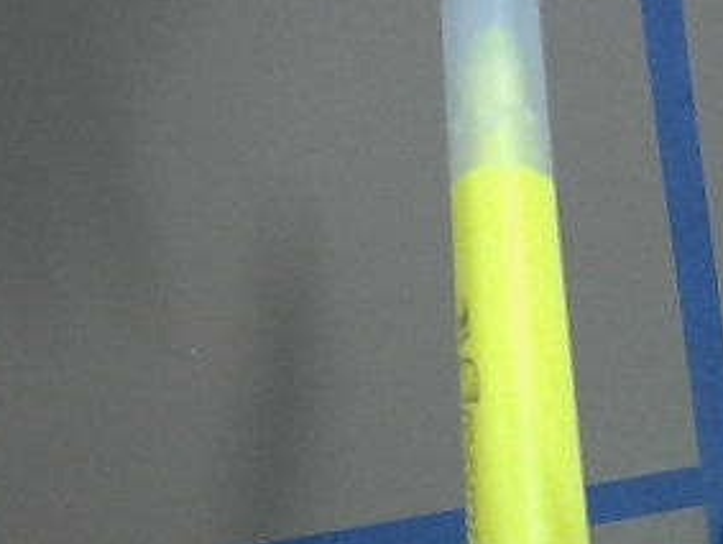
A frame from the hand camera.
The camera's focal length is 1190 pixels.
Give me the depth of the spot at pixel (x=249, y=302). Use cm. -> approx. 26.9 cm
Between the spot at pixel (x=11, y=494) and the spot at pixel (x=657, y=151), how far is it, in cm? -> approx. 16.5 cm
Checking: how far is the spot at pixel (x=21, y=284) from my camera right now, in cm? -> approx. 26.4 cm
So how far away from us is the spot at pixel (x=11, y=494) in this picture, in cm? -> approx. 27.0 cm
